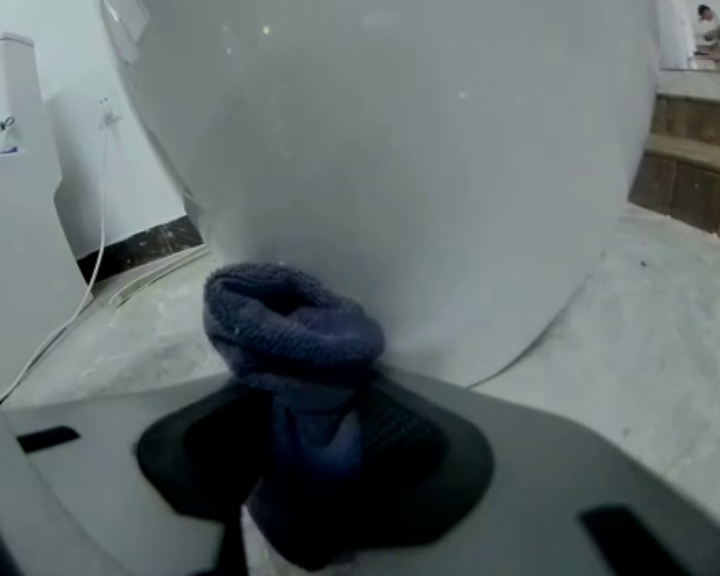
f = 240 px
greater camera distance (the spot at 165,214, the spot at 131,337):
The spot at 165,214
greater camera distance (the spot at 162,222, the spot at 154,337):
The spot at 162,222
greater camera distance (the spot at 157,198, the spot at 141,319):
The spot at 157,198
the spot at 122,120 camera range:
13.4 in
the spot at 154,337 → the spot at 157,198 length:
17.5 in
